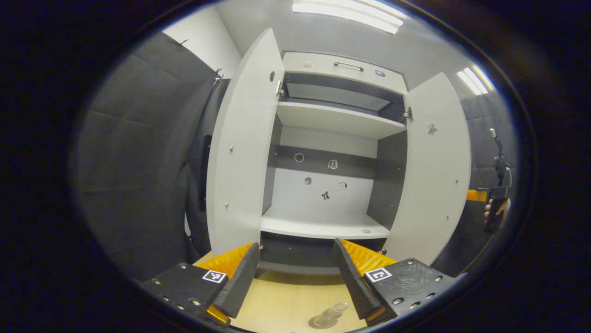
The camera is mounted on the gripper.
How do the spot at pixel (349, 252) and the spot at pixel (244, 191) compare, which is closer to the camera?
The spot at pixel (349, 252)
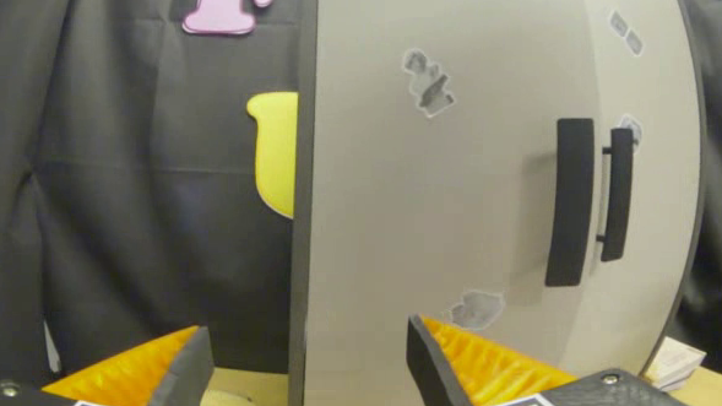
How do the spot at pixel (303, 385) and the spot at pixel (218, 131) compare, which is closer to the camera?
The spot at pixel (303, 385)
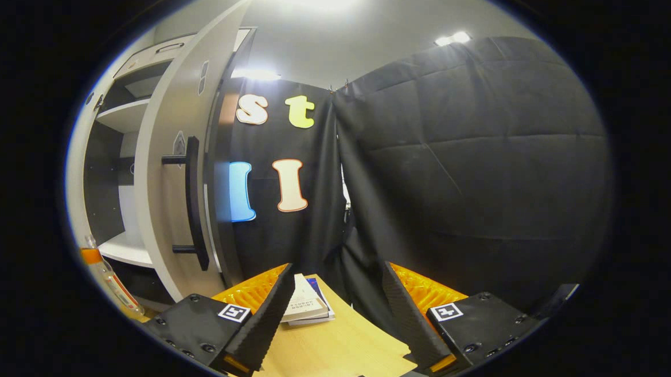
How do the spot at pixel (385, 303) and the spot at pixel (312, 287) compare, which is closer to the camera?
The spot at pixel (312, 287)
